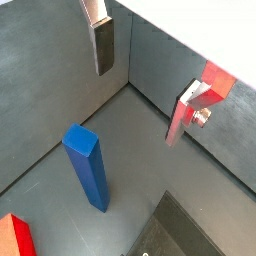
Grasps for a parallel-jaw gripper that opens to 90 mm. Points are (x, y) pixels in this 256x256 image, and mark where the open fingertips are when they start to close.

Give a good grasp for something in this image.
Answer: [[70, 191], [98, 130]]

